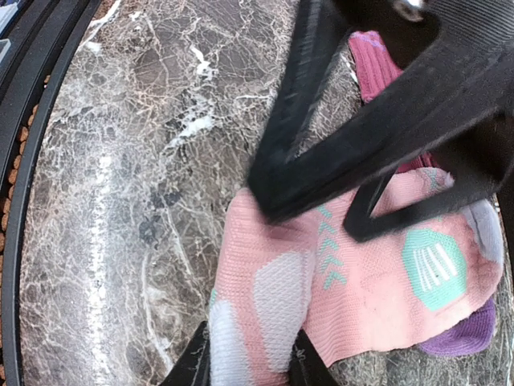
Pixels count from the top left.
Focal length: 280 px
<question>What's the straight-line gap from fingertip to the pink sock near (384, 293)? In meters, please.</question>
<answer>0.069 meters away.</answer>
